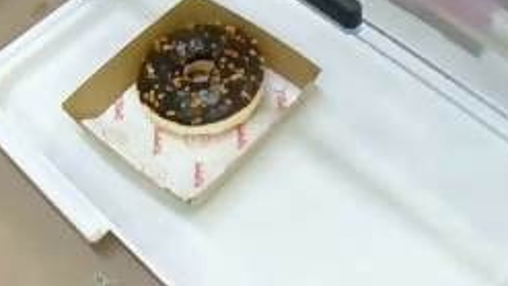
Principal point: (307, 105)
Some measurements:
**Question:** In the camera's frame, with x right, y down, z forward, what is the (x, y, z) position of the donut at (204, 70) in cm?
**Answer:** (-7.5, -2.6, 53.7)

